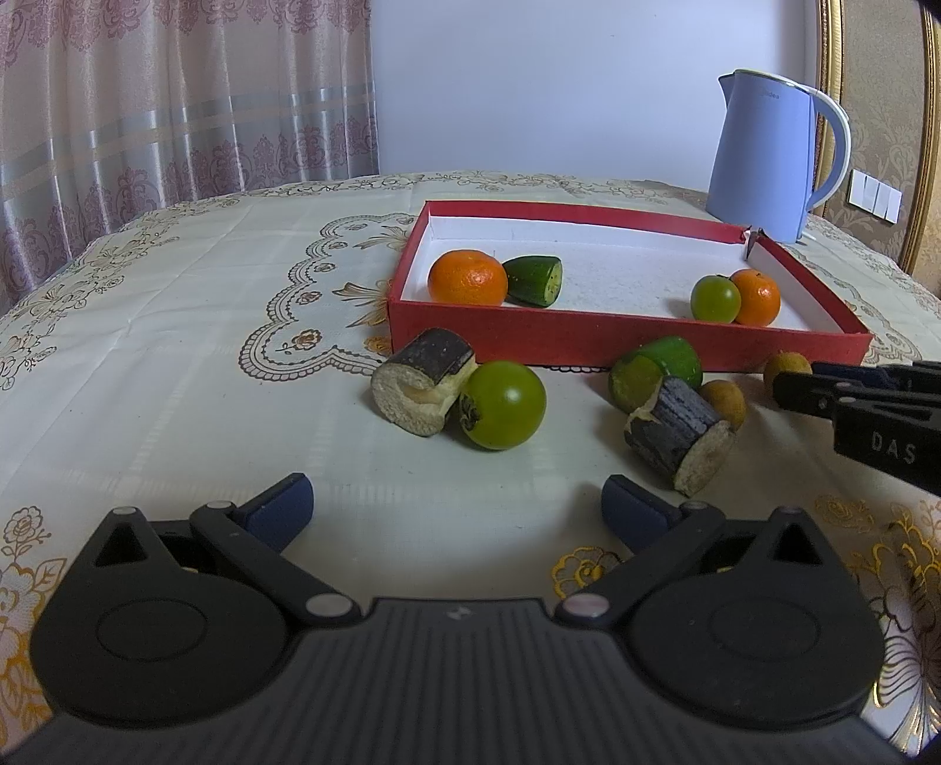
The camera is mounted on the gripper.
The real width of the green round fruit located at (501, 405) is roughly 3.2 cm.
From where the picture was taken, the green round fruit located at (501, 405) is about 15.5 cm away.
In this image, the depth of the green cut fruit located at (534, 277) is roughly 24.1 cm.
